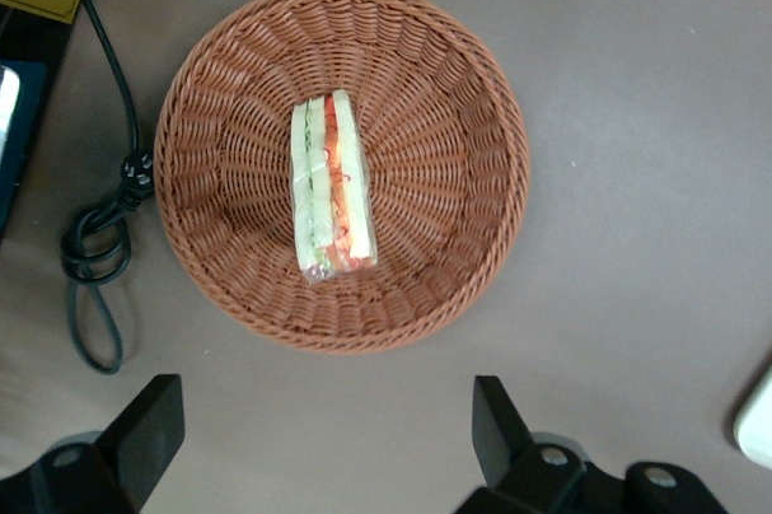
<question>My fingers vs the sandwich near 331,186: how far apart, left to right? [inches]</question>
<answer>Left 0.5 inches.</answer>
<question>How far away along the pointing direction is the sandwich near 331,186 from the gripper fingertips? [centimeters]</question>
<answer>19.1 centimeters.</answer>
